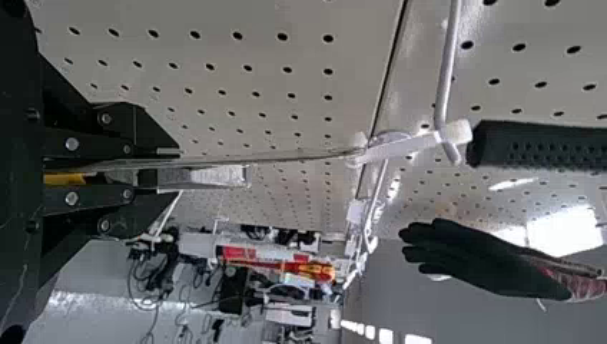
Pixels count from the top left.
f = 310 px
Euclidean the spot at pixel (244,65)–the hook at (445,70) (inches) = 5.6
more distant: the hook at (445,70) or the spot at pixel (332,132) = spot at pixel (332,132)
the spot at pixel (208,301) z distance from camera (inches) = 135.4
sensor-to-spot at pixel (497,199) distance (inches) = 14.7
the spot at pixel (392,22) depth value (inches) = 7.0
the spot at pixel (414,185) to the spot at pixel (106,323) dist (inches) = 92.1
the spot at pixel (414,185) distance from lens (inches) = 14.6
